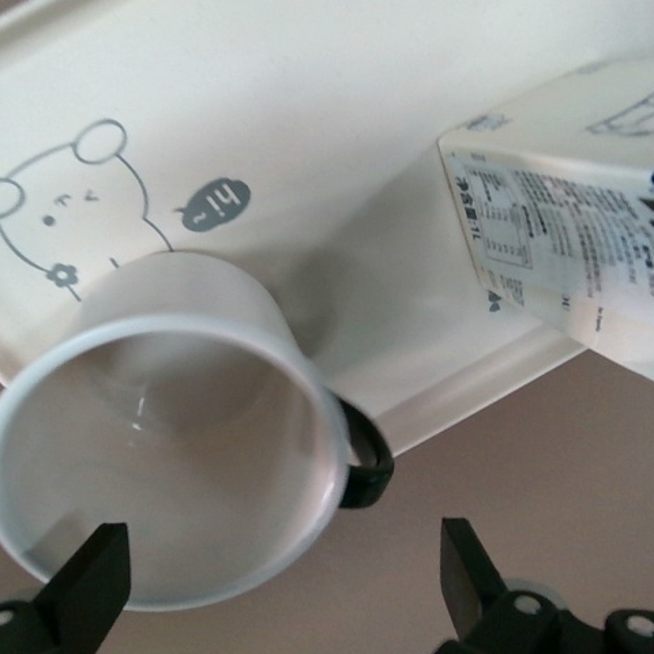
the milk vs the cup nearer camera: The milk.
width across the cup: 3.8 inches.
